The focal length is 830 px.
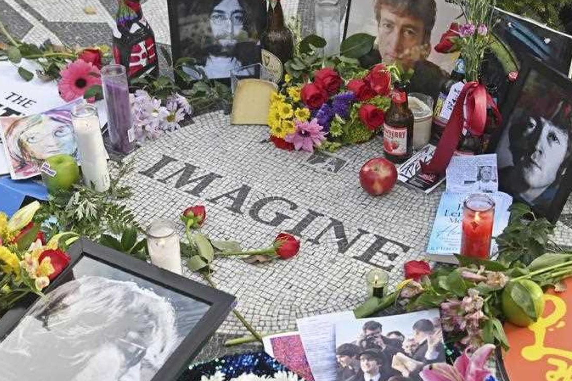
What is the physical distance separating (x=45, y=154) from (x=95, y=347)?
80cm

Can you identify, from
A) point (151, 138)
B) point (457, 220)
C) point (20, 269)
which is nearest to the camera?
point (20, 269)

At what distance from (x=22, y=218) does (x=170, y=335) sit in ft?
1.31

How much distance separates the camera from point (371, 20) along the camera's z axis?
2330 millimetres

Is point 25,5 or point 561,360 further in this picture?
point 25,5

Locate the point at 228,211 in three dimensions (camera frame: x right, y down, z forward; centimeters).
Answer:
(-14, 5, 196)

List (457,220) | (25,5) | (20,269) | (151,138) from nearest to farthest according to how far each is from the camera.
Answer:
1. (20,269)
2. (457,220)
3. (151,138)
4. (25,5)

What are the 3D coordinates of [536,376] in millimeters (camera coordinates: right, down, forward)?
(453, 338, 1517)

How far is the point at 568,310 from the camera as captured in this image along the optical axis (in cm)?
163

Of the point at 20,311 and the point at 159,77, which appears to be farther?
the point at 159,77

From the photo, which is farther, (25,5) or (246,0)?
(25,5)

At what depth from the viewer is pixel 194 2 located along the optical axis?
2.31 meters

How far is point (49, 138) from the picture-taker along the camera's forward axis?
2.13 m

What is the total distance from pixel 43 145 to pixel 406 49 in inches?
39.2

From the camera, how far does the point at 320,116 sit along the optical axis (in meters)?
2.14

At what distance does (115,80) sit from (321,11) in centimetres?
65

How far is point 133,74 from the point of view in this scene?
2.29 metres

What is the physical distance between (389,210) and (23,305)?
871 mm

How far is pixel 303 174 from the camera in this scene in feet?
6.86

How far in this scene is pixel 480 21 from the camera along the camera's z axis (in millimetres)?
1956

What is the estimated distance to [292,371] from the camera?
5.03 feet

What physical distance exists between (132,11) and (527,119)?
105 centimetres

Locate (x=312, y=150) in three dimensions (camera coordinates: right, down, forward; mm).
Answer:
(69, -103, 2157)
